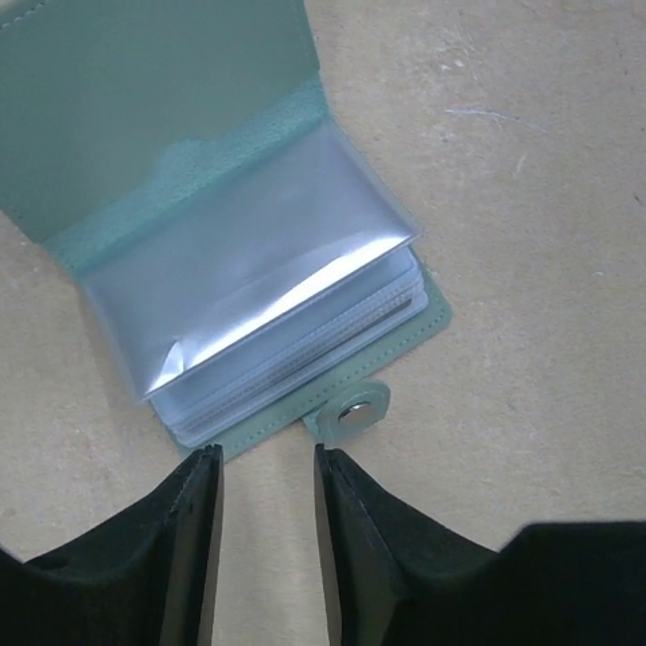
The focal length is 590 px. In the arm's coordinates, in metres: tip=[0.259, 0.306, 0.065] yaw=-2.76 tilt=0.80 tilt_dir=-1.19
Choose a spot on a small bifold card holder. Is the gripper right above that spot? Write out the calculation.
Small bifold card holder: pixel (129, 115)
Spot straight below the gripper: (267, 444)
Gap right in the picture: about -0.038 m
Gap up in the picture: about 0.096 m
Picture right, in the arm's axes = (cos(yaw), sin(yaw)) = (cos(-2.76), sin(-2.76)) = (-0.928, -0.372)
Picture up, in the arm's axes = (-sin(yaw), cos(yaw)) = (0.372, -0.928)
Move = gap right * picture right + gap up * picture up = -0.038 * (-0.928, -0.372) + 0.096 * (0.372, -0.928) = (0.071, -0.075) m
Goal = tip + move = (0.259, 0.306) + (0.071, -0.075) = (0.330, 0.231) m
Length of the move = sqrt(0.071^2 + (-0.075)^2) = 0.103 m
Lined up (within 0.02 m)? 0.103 >= 0.02, so no
